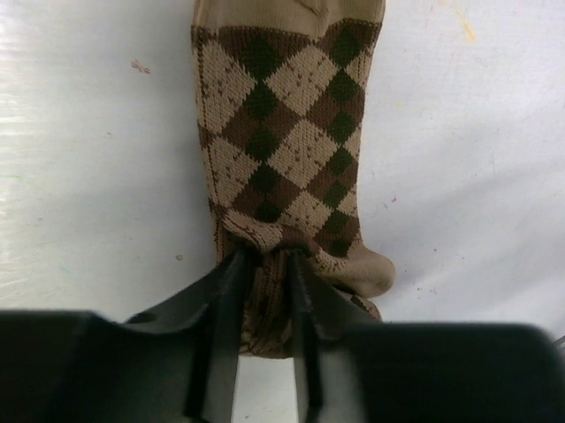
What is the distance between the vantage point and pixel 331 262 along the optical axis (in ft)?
0.540

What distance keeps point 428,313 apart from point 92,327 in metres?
0.279

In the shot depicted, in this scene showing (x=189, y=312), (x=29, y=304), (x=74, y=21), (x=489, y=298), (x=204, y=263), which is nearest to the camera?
(x=189, y=312)

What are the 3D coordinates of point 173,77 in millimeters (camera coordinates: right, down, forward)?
(-38, -47, 121)

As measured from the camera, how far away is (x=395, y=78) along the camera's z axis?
168mm

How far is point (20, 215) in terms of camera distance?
0.375 ft

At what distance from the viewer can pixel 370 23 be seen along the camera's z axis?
0.439ft

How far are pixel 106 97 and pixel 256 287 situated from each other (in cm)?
8.7

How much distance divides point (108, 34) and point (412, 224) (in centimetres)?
18.7

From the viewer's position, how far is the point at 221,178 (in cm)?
13.5

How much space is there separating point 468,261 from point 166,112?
0.250 m

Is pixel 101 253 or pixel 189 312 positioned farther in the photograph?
pixel 101 253

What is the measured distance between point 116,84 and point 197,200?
0.169ft

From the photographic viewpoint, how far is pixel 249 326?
0.139m

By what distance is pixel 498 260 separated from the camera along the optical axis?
0.968ft

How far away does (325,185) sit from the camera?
0.524ft

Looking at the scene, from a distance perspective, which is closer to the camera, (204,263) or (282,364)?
(204,263)

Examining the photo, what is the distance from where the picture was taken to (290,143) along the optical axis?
0.142 meters

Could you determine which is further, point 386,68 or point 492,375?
point 386,68

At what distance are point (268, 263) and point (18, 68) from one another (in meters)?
0.103

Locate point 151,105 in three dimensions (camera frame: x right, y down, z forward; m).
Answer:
(-0.046, -0.037, 0.121)

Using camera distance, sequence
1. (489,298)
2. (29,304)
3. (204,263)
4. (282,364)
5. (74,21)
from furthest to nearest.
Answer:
(489,298) > (282,364) > (204,263) > (29,304) > (74,21)

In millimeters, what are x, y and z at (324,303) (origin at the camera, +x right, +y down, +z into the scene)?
(11, 23, 87)
